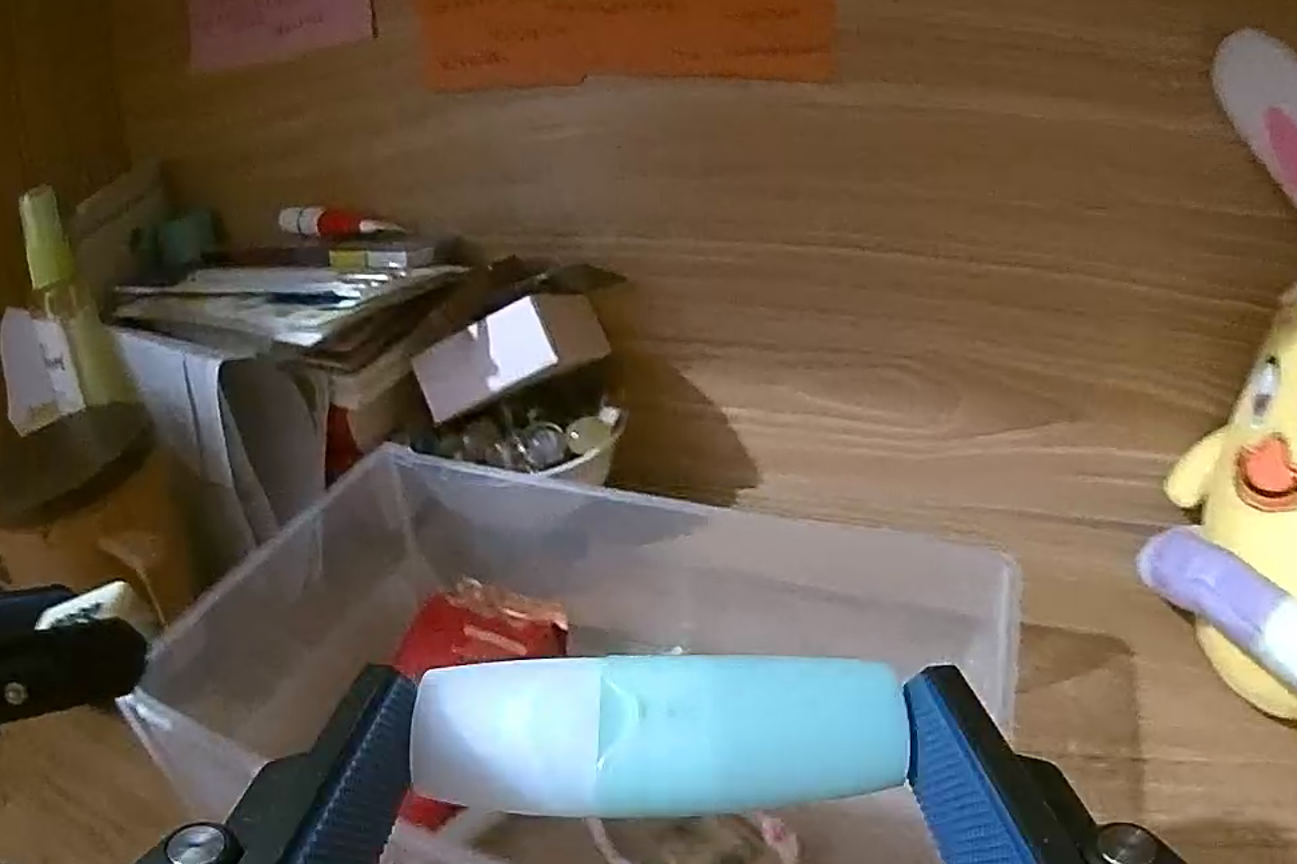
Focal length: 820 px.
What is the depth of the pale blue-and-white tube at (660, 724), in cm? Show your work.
Real size ≈ 2.3 cm
Edge pixels: (660, 656), (660, 818)
Size in pixels = 818 - 656 = 162 px
Depth = focal length × real size / size in pixels = 820 × 2.3 / 162 = 11.6 cm
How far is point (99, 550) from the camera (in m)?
0.266
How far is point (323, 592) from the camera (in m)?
0.307
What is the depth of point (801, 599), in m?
0.295
